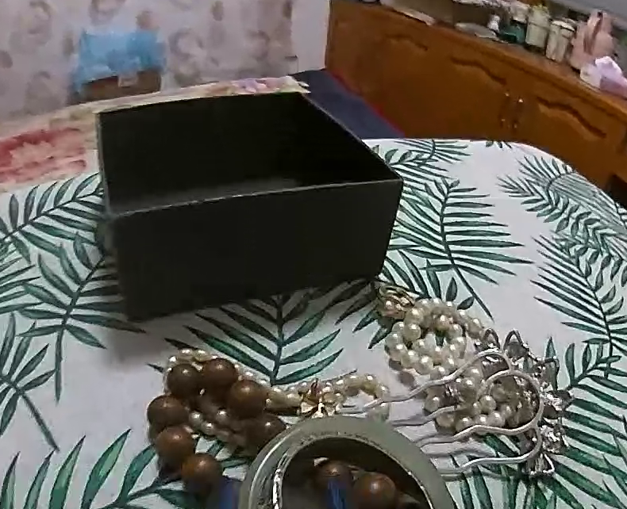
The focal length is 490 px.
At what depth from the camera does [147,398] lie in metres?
0.173

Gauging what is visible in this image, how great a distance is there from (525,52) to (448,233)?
1533 mm

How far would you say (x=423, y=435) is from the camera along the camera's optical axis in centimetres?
17.4

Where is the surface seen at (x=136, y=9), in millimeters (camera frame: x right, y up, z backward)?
(-697, 1071, -1773)

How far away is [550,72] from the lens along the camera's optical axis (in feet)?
4.227

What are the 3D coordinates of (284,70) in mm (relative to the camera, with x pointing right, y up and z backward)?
(-122, 880, -2193)

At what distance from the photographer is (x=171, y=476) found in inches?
5.82

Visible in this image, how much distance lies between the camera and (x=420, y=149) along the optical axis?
0.391m

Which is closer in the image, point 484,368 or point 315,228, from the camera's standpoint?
point 484,368

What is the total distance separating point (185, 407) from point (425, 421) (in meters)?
0.091

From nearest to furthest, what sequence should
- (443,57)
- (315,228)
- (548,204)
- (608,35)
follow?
(315,228)
(548,204)
(608,35)
(443,57)

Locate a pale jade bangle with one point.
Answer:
(429, 472)

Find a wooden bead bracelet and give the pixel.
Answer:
(196, 413)

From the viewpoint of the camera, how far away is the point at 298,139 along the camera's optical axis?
0.307 meters

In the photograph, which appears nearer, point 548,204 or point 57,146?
point 548,204

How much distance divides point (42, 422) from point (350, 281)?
6.15 inches

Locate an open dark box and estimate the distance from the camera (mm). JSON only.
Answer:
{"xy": [243, 211], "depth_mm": 192}

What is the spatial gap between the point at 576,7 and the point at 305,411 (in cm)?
204.3

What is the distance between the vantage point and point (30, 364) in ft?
0.586

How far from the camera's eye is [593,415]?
192 millimetres

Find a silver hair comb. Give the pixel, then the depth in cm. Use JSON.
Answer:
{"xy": [512, 415], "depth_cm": 18.0}
